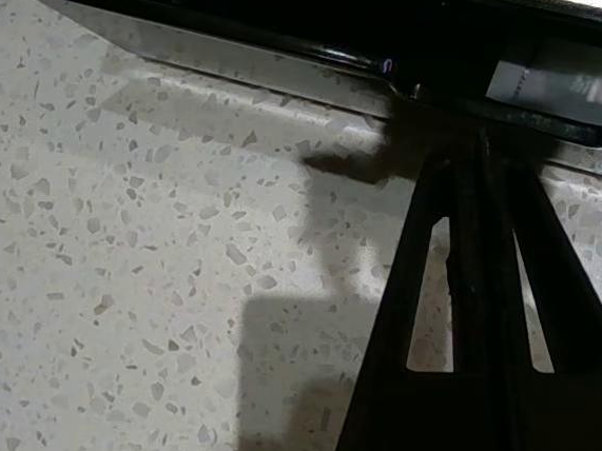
| farther from viewpoint the spot at pixel (274, 33) vs the spot at pixel (139, 210) | the spot at pixel (139, 210) |
| Distance (the spot at pixel (139, 210), the spot at pixel (86, 37)) | 6cm |
| the spot at pixel (274, 33) to the spot at pixel (220, 395) dist | 10cm |
